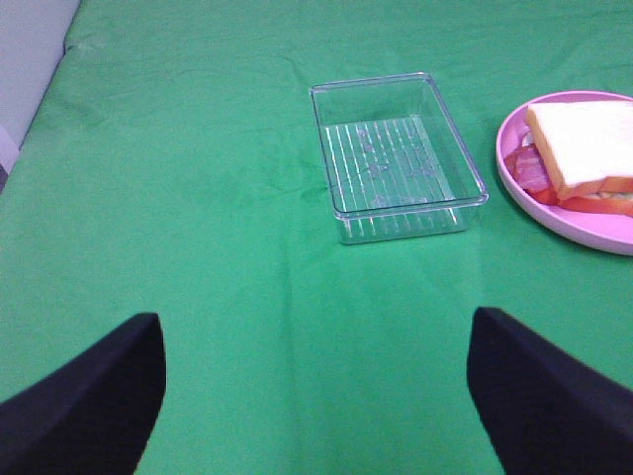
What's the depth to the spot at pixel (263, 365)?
0.375 meters
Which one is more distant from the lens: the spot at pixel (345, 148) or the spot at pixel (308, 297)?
the spot at pixel (345, 148)
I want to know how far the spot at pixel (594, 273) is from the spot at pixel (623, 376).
0.090 meters
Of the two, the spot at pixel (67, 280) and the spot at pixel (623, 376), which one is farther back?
the spot at pixel (67, 280)
